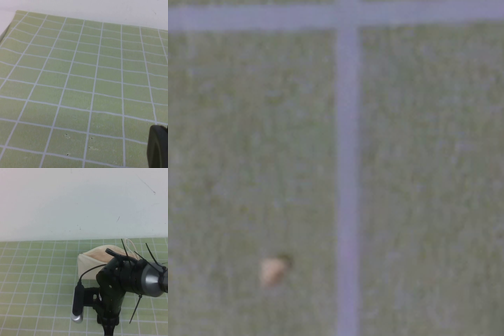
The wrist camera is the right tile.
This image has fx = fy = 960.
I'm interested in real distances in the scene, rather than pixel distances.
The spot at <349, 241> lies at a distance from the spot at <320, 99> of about 1.8 cm.
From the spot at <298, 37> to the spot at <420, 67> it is 1.5 cm.
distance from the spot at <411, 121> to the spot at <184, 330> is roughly 3.8 cm
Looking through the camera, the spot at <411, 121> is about 11.4 cm away.
